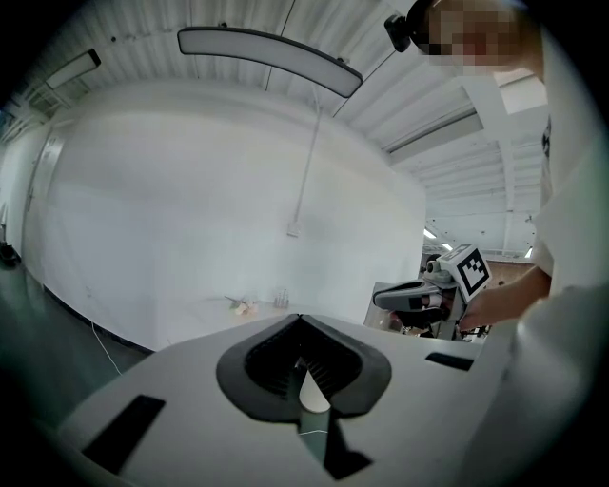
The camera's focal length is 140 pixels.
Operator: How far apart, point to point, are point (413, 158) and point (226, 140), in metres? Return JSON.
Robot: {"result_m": 1.94}
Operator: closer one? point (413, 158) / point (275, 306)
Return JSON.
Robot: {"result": "point (275, 306)"}
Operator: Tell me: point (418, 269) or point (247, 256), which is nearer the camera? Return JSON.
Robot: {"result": "point (247, 256)"}
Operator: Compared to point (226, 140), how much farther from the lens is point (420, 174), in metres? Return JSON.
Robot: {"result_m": 0.81}
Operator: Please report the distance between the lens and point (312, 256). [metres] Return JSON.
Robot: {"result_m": 1.20}
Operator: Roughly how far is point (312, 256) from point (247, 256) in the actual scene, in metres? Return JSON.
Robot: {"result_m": 0.52}
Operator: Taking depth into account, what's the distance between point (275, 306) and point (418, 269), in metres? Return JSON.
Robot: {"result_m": 2.17}
